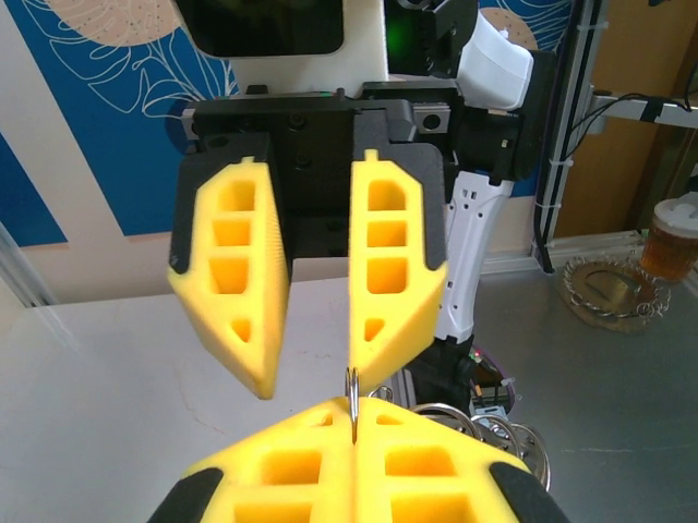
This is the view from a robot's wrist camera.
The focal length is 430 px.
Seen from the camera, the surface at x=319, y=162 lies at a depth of 14.7 cm.
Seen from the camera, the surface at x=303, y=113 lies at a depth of 13.5 cm.
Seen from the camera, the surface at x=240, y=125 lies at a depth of 13.8 cm.
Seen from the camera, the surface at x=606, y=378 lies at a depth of 61.5 cm.
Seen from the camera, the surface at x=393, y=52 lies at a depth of 23.3 cm.
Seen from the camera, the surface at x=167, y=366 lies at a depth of 71.4 cm.
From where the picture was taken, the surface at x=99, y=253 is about 83.4 cm away.
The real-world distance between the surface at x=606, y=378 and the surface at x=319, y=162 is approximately 63.7 cm.
